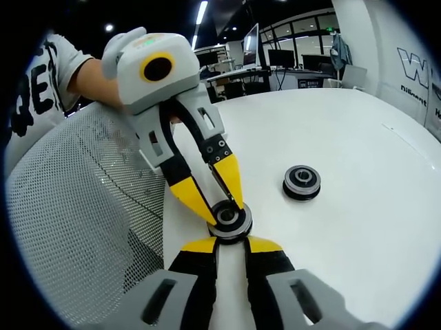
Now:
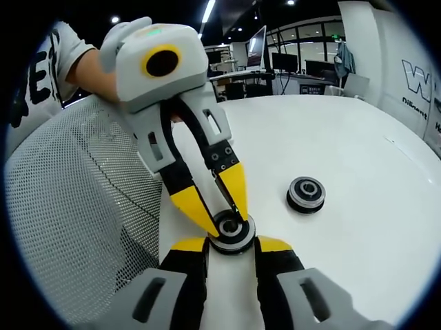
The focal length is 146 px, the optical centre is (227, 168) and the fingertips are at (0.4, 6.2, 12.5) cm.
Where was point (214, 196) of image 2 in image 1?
[213, 189]
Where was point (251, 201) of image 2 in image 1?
[246, 190]
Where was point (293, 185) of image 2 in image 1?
[288, 173]
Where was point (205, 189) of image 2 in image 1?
[205, 183]
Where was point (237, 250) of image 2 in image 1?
[234, 238]
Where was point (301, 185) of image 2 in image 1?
[296, 174]
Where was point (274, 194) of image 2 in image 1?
[270, 183]
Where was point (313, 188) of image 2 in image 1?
[308, 175]
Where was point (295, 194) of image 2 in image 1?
[290, 182]
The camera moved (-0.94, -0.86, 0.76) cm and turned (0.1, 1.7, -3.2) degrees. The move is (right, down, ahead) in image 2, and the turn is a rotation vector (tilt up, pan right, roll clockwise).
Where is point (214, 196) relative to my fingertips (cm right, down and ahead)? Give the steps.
In image 1: (213, 189)
Lens distortion: small
With the camera's turn undone = (213, 189) rotated by (-0.1, -1.7, 3.2) degrees = (207, 188)
Shift in y = 188 − 196 = -8 px, too small to triangulate
Depth by eye ≈ 16.9 cm
Right of the camera = (x − centre x) × depth ÷ focal length = (214 − 227) × 16.9 ÷ 146 = -1.5 cm
Down from the camera = (y − centre y) × depth ÷ focal length = (196 − 168) × 16.9 ÷ 146 = 3.2 cm
Offset = (right, down, depth) − fingertips = (-1.5, 3.2, 16.9) − (0.4, 6.2, 12.5) = (-1.9, -3.0, 4.4) cm
Is that point where the fingertips would close? no
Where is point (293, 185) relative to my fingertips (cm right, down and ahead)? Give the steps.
In image 1: (288, 173)
Lens distortion: too large to triangulate
Depth by eye ≈ 14.3 cm
Right of the camera ≈ 7.0 cm
Down from the camera ≈ 1.7 cm
Offset = (right, down, depth) − fingertips = (7.0, 1.7, 14.3) − (0.4, 6.2, 12.5) = (6.6, -4.5, 1.8) cm
Is that point where the fingertips would close? no
